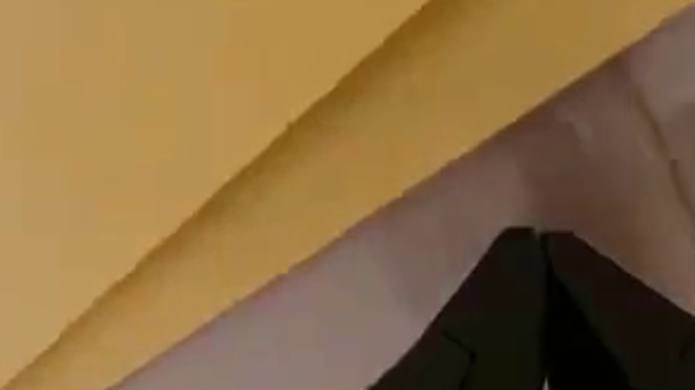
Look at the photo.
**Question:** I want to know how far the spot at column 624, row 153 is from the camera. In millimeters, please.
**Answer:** Roughly 101 mm from the viewpoint.

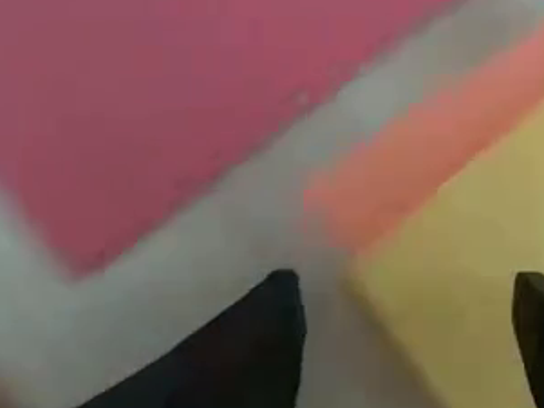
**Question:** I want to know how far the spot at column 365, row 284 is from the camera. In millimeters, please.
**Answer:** Roughly 110 mm from the viewpoint.

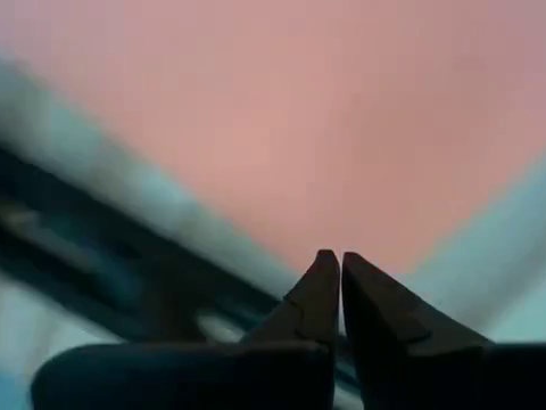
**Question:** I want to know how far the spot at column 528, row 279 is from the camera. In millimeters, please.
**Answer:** Roughly 168 mm from the viewpoint.

